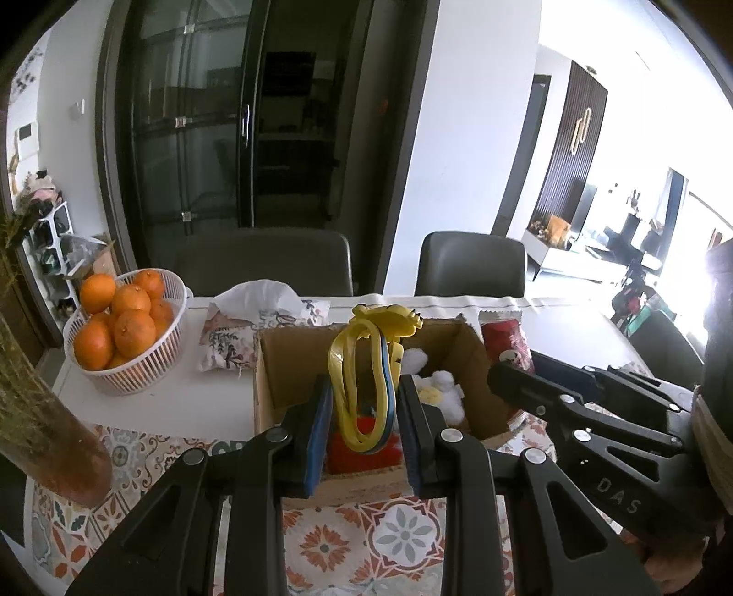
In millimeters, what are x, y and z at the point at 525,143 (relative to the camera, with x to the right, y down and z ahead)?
(1712, -1776, 2224)

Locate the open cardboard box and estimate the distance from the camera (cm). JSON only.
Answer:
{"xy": [293, 367], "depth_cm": 30.2}

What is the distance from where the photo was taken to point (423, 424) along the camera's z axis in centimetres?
8.5

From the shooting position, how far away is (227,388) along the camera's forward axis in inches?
14.50

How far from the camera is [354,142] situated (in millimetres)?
1282

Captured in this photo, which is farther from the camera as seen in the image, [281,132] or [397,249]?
[281,132]

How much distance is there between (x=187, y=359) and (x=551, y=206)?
3.16 meters

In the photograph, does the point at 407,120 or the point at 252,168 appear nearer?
the point at 407,120

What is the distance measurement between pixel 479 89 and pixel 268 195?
5.918ft

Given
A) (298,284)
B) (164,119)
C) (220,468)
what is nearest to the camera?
(220,468)

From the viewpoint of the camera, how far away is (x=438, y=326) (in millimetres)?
312

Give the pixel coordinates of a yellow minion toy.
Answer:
(367,367)

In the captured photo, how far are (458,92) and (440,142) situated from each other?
28.1 cm

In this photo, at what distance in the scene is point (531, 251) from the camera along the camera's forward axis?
7.779 feet

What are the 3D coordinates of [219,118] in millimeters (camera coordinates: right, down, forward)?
(-660, -890, 943)

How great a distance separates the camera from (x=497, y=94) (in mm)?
962

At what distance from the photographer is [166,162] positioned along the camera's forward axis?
1.00 m

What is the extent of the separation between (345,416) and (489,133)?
151.5cm

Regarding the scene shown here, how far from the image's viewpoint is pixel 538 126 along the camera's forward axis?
1.97 m

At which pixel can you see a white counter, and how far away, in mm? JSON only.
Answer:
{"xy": [183, 404], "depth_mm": 331}
